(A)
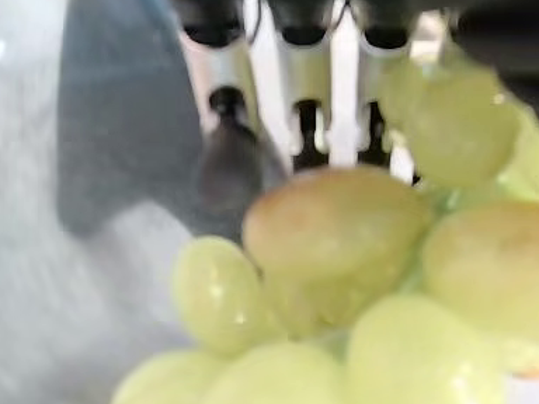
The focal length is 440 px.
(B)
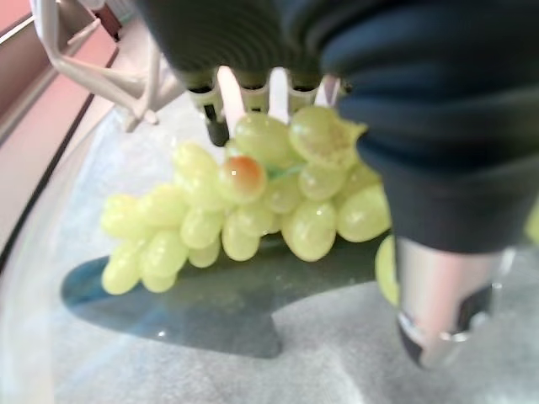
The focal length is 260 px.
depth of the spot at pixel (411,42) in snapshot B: around 4.5 cm
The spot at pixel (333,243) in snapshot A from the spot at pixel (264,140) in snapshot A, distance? around 15.8 cm
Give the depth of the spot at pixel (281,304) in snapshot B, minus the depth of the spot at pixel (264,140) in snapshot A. -9.3 cm
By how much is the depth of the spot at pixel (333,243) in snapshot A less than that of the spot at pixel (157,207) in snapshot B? 5.5 cm
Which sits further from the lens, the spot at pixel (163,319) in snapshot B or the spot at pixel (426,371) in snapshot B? the spot at pixel (163,319) in snapshot B
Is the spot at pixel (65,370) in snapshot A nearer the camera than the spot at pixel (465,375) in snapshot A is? no
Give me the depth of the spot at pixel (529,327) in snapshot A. around 6.4 cm
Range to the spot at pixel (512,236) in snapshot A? around 6.7 cm
